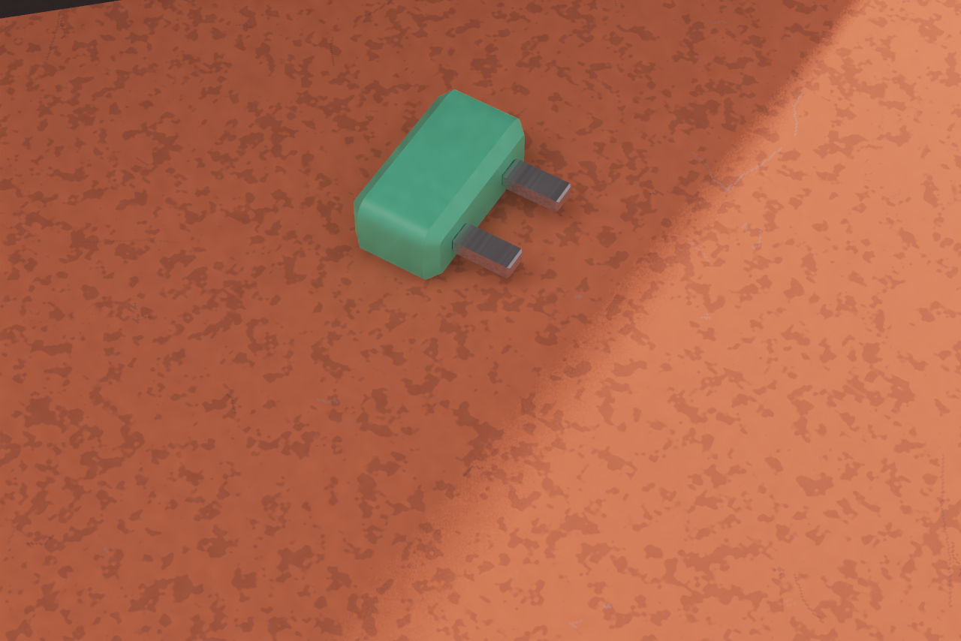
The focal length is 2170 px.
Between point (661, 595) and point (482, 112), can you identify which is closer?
point (661, 595)

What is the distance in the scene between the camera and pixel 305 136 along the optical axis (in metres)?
0.52

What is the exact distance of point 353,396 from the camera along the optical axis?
0.48m

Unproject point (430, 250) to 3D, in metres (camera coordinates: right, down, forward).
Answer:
(-0.011, -0.016, 0.485)

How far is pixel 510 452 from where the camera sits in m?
0.47

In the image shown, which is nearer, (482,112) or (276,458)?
(276,458)

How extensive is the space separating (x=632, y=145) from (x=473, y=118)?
43 millimetres

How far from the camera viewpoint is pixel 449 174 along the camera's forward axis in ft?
1.61

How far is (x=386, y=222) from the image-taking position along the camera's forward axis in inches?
19.10

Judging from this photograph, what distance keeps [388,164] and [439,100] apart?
0.02 meters

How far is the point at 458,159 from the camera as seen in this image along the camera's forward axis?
493 mm

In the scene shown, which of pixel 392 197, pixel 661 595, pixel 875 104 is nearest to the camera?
pixel 661 595

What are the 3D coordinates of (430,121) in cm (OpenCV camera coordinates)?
(-1.2, -4.6, 50.0)

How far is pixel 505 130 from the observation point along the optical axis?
1.636ft

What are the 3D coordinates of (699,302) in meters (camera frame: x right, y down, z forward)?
(0.050, -0.004, 0.493)

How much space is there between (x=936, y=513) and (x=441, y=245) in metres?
0.12

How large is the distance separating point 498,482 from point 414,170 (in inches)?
2.99

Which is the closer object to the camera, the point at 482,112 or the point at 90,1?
the point at 482,112

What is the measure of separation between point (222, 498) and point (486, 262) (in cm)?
8.0

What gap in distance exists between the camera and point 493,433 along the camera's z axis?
1.550 feet

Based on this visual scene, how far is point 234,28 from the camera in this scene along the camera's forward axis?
0.54 m

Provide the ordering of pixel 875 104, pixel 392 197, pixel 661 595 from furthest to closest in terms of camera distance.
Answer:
pixel 875 104 > pixel 392 197 > pixel 661 595

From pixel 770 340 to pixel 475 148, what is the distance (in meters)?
0.08
